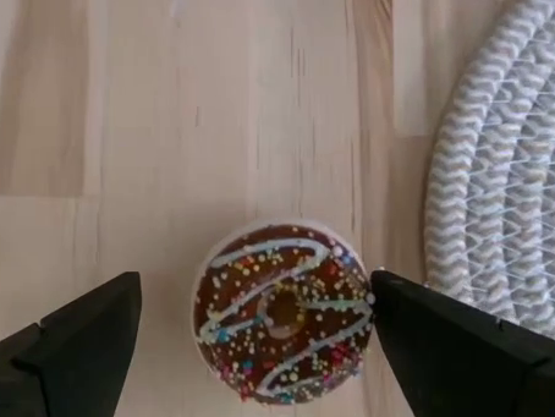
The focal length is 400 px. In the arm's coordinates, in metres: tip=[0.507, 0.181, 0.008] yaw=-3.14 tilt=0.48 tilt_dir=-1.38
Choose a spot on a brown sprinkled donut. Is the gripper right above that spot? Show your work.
Brown sprinkled donut: pixel (280, 308)
Where the gripper would land: (262, 286)
Error right in the image ≈ 0.005 m
Error up in the image ≈ -0.005 m
Image right, in the arm's axes = (cos(yaw), sin(yaw)) = (cos(-3.14), sin(-3.14)) = (-1.000, -0.002)
Image up, in the arm's axes = (-sin(yaw), cos(yaw)) = (0.002, -1.000)
Move = error right × image right + error up × image up = 0.005 × (-1.000, -0.002) + (-0.005) × (0.002, -1.000) = (-0.005, 0.005) m
Target = tip + move = (0.507, 0.181) + (-0.005, 0.005) = (0.502, 0.186) m
Length of the move = √((-0.005)² + 0.005²) = 0.007 m
Lined up (within 0.02 m)? 0.007 < 0.02, so yes
